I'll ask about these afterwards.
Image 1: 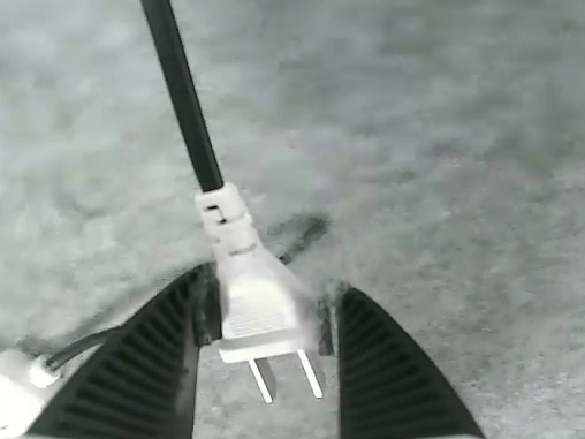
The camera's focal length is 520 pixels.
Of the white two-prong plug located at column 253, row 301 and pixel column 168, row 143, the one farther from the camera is pixel column 168, row 143.
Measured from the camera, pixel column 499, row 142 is 162 mm away.
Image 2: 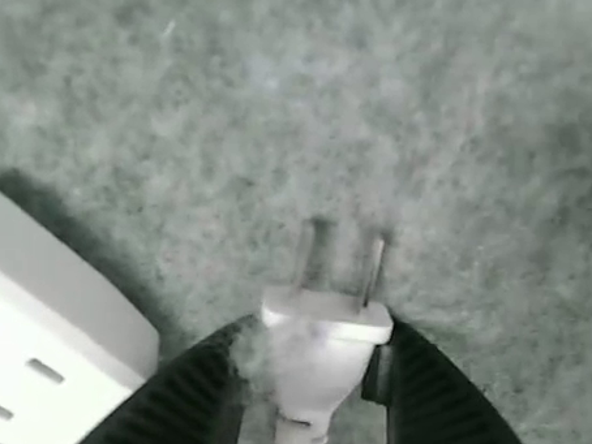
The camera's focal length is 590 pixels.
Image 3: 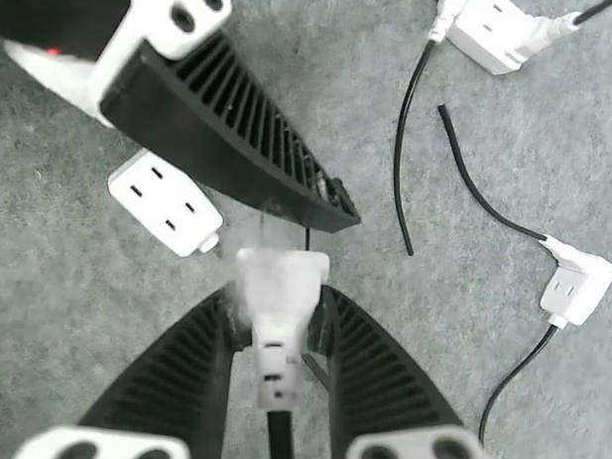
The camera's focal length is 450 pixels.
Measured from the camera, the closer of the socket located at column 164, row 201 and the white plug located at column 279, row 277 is the white plug.
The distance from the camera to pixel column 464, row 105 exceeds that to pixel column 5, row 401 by 58 mm.
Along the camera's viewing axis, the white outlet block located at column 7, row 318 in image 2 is 94 mm out.
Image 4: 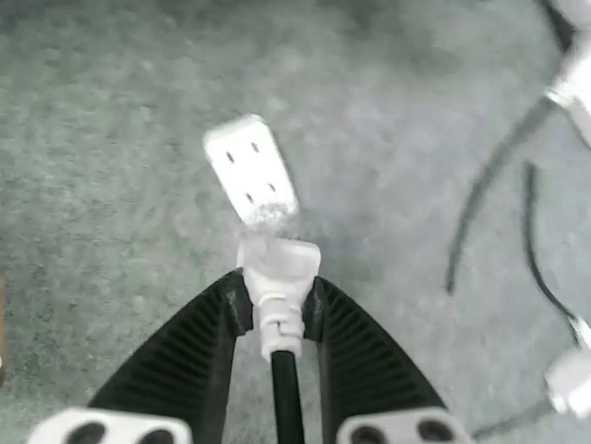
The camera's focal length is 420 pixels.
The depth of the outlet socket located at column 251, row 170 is 208 mm.
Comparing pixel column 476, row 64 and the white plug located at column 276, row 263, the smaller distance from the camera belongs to the white plug located at column 276, row 263.
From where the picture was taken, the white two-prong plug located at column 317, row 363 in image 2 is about 111 mm away.
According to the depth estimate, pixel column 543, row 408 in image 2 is 129 mm from the camera.
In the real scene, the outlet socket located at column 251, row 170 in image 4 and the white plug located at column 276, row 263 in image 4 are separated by 93 mm, point to point.
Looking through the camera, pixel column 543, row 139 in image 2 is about 104 mm away.
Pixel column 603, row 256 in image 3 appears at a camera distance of 349 mm.
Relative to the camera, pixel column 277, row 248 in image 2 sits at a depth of 112 mm.
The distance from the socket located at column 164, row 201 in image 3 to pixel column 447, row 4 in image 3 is 175 mm.
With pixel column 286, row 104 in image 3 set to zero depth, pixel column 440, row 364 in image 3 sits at 75 mm.
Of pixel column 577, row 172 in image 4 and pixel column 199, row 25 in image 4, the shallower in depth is pixel column 199, row 25 in image 4.
